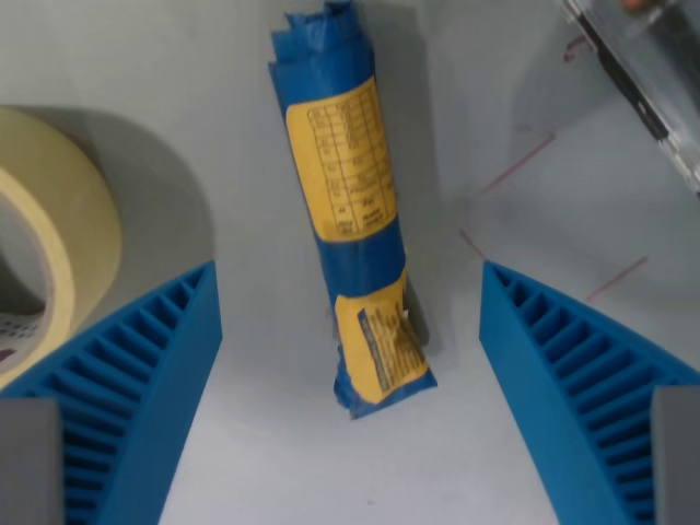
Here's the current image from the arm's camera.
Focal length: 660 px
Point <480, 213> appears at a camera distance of 26.1 centimetres.
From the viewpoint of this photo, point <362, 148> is 21.9 centimetres away.
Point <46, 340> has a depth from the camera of 22.6 centimetres.
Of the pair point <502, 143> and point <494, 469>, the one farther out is point <494, 469>.
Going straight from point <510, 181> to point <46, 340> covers 17.7 centimetres.
